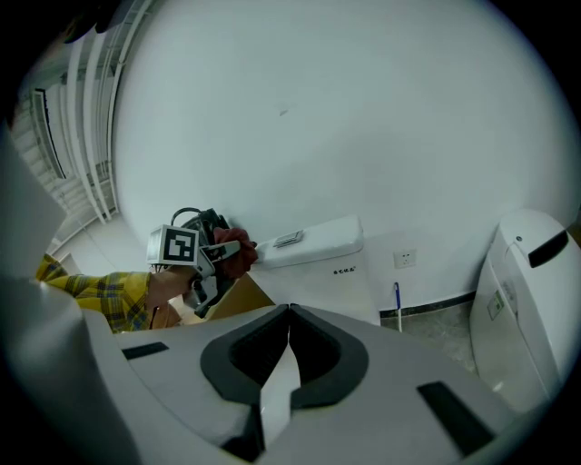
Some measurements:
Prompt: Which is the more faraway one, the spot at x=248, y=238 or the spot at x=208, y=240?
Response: spot at x=208, y=240

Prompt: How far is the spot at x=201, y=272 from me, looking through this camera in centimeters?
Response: 21.7

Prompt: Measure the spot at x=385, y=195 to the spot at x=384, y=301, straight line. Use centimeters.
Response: 52.5

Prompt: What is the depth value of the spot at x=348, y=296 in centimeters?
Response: 31.0

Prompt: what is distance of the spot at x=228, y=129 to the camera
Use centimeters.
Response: 38.9

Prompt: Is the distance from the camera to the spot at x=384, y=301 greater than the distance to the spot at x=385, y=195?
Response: Yes.

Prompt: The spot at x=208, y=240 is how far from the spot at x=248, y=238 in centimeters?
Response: 23.2

